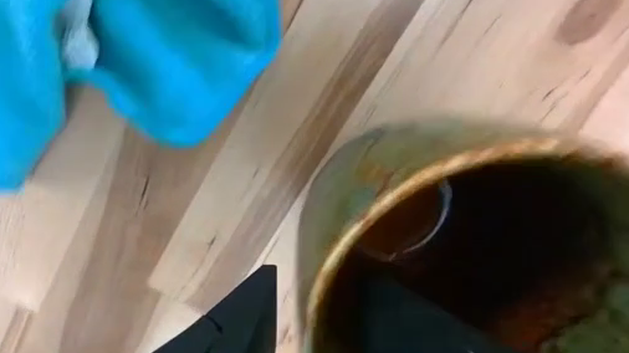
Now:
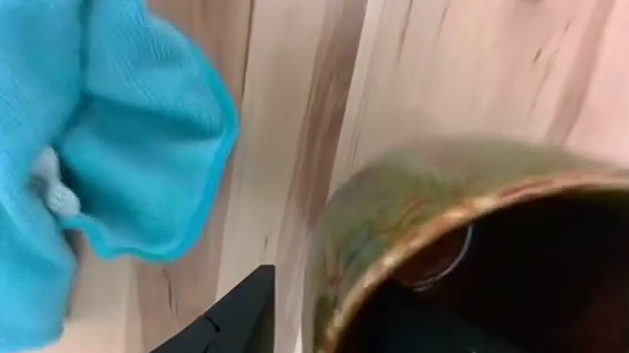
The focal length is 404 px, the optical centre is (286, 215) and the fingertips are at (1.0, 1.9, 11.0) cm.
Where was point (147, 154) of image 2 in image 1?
[185, 38]
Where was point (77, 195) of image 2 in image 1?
[99, 48]
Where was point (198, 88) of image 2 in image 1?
out of view
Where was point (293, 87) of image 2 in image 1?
[336, 43]
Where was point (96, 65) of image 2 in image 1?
out of view
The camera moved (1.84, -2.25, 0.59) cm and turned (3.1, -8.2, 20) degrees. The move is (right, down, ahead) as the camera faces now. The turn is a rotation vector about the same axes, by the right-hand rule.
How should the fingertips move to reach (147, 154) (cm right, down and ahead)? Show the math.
Match in image 1: (185, 38)
Lens distortion: small
Corrected for the turn = (185, 38) rotated by (-3.1, 8.2, -20) degrees = (198, 101)
Parallax in y = 101 − 154 = -53 px
Pixels from centre = 101 − 215 = -114 px
Depth = (focal length × move down − pixels from centre × move ahead) / parallax = (404 × (-2.25) − (-114) × 0.59) / (-53) = (-909 − (-67.26)) / (-53) = -841.74 / (-53) = 15.9 cm
Right of the camera = (x − centre x) × depth / focal length = (147 − 286) × 15.9 / 404 = -5.5 cm
Down from the camera = (y − centre y) × depth / focal length = (154 − 215) × 15.9 / 404 = -2.4 cm
Offset = (right, down, depth) − fingertips = (-5.5, -2.4, 15.9) − (1.0, 1.9, 11.0) = (-6.5, -4.3, 4.9) cm
Between the fingers? no
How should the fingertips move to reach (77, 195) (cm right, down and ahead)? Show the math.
Match in image 1: (99, 48)
Lens distortion: small
Corrected for the turn = (99, 48) rotated by (-3.1, 8.2, -20) degrees = (129, 140)
Parallax in y = 140 − 195 = -55 px
Pixels from centre = 140 − 215 = -75 px
Depth = (focal length × move down − pixels from centre × move ahead) / parallax = (404 × (-2.25) − (-75) × 0.59) / (-55) = (-909 − (-44.25)) / (-55) = -864.75 / (-55) = 15.7 cm
Right of the camera = (x − centre x) × depth / focal length = (77 − 286) × 15.7 / 404 = -8.1 cm
Down from the camera = (y − centre y) × depth / focal length = (195 − 215) × 15.7 / 404 = -0.8 cm
Offset = (right, down, depth) − fingertips = (-8.1, -0.8, 15.7) − (1.0, 1.9, 11.0) = (-9.1, -2.7, 4.7) cm
Between the fingers? no
